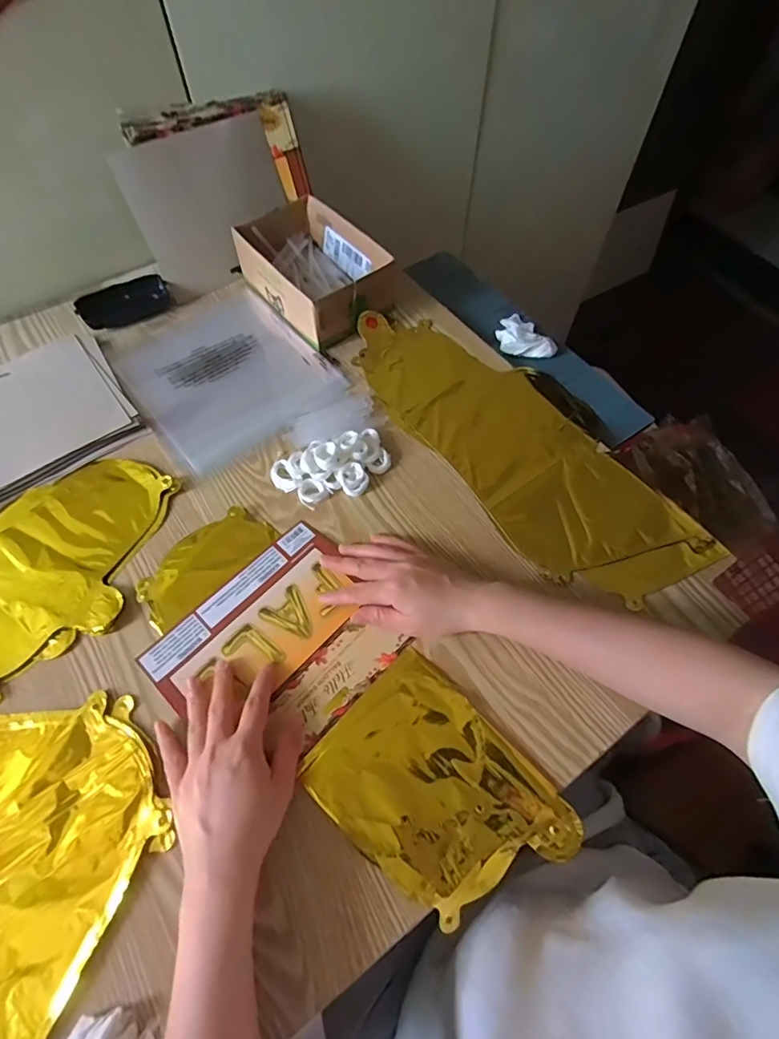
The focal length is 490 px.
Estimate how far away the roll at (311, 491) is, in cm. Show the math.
Opposite edges: (299, 501), (324, 483)
Real span ~ 3.0 cm
Apparent span = sqrt((324 - 299)**2 + (501 - 483)**2) = 31 px
Distance from the camera = focal length * real span / apparent span = 490 * 3.0 / 31 = 47.4 cm
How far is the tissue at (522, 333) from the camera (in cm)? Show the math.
Opposite edges: (500, 321), (556, 353)
Real span ~ 8.2 cm
Apparent span = sqrt((556 - 500)**2 + (353 - 321)**2) = 64 px
Distance from the camera = focal length * real span / apparent span = 490 * 8.2 / 64 = 62.8 cm
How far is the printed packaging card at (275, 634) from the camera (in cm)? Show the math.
Opposite edges: (161, 696), (336, 549)
Real span ~ 20.2 cm
Apparent span = sqrt((336 - 161)**2 + (696 - 549)**2) = 229 px
Distance from the camera = focal length * real span / apparent span = 490 * 20.2 / 229 = 43.2 cm
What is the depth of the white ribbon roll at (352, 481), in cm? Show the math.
Opposite edges: (342, 466), (364, 493)
Real span ~ 3.5 cm
Apparent span = sqrt((364 - 342)**2 + (493 - 466)**2) = 35 px
Distance from the camera = focal length * real span / apparent span = 490 * 3.5 / 35 = 49.0 cm
